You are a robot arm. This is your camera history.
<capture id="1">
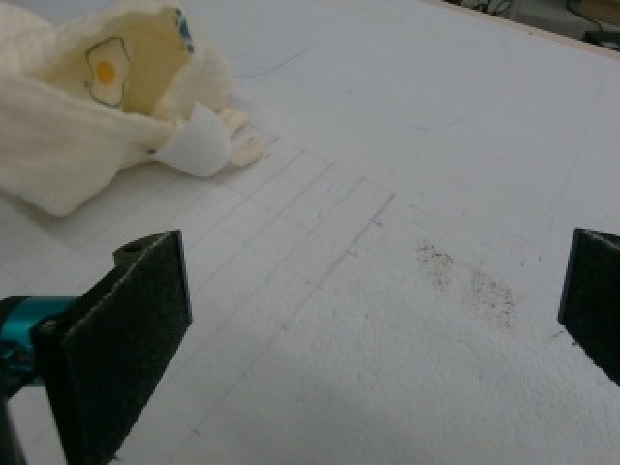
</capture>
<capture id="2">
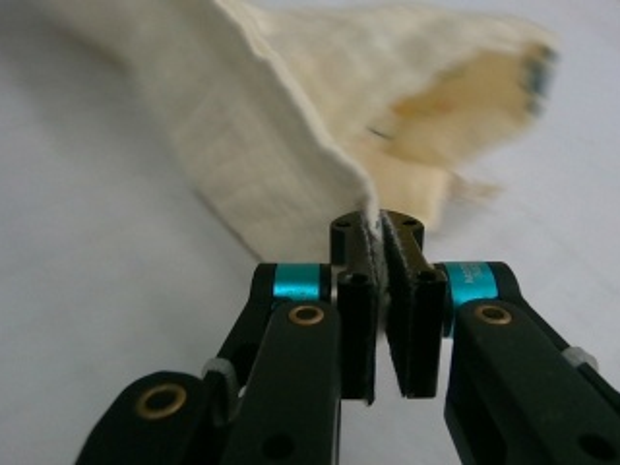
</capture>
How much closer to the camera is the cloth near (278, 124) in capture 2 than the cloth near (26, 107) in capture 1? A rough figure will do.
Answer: 6 centimeters.
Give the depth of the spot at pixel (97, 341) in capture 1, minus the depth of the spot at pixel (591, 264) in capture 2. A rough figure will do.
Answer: -11 centimeters.
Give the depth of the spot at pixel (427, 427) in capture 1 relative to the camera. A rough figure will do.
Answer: 14 centimeters.
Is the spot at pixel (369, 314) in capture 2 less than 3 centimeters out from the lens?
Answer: No.
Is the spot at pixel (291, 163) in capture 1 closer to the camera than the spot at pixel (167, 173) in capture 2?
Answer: No.
